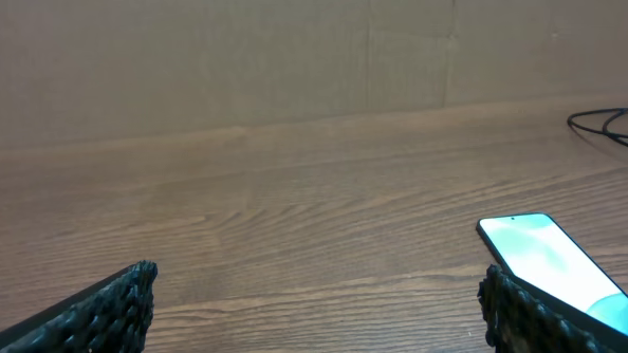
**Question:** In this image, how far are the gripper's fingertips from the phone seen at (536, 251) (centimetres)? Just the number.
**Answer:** 29.3

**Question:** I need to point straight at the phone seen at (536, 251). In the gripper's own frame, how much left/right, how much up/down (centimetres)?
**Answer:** right: 19.3, down: 13.6

